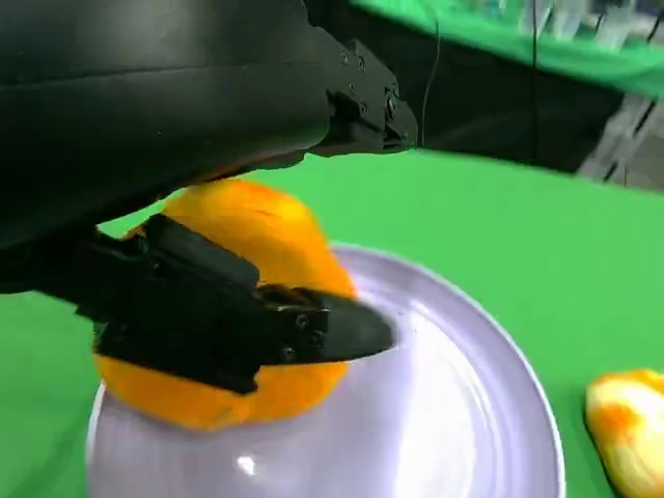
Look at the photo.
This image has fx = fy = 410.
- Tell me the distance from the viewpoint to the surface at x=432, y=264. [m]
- approximately 0.300 metres
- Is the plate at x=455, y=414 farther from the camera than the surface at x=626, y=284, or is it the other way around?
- the surface at x=626, y=284
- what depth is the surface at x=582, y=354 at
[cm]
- approximately 24.9 centimetres
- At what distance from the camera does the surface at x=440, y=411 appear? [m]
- approximately 0.200 metres
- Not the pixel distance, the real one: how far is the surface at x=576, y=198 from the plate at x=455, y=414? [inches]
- approximately 12.8 inches
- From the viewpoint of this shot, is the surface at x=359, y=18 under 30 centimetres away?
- no
